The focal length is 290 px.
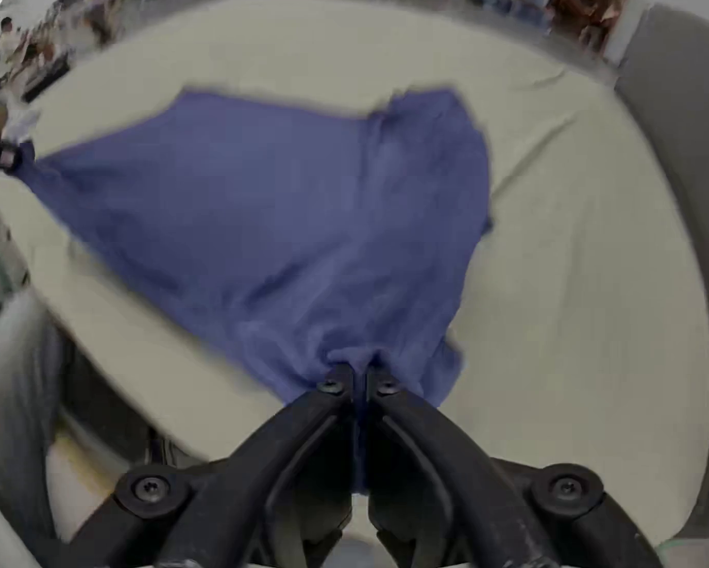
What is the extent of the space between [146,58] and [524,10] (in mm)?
6137

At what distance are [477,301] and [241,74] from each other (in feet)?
1.94

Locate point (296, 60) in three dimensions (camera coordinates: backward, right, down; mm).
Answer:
(-495, -130, -475)

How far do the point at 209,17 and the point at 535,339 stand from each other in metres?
1.41

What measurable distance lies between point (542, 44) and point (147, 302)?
16.724 ft

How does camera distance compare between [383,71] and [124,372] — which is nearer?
[124,372]

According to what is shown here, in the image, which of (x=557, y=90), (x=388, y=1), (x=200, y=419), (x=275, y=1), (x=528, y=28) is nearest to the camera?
(x=200, y=419)

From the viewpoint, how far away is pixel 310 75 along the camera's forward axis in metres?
0.46

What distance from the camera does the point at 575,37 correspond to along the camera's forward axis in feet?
11.78

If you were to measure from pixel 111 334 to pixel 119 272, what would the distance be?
71 millimetres

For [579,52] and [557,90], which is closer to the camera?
[557,90]

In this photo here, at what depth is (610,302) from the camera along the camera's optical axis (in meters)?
0.28

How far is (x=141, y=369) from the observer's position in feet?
0.78

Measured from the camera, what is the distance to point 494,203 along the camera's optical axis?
1.103 ft

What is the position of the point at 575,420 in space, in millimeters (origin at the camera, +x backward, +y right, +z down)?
(-230, 227, 152)

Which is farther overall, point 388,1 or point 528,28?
point 528,28

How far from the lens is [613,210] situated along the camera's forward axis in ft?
1.17

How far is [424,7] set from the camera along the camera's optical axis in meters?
2.71

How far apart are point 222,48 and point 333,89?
0.41m

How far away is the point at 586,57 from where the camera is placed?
2.88m

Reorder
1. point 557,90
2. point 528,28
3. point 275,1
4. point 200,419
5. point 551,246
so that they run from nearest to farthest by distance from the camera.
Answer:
point 200,419 → point 551,246 → point 557,90 → point 275,1 → point 528,28

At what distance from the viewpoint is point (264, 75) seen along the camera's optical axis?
17.93 inches

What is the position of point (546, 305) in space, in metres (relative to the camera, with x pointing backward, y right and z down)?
(-0.280, 0.212, 0.030)
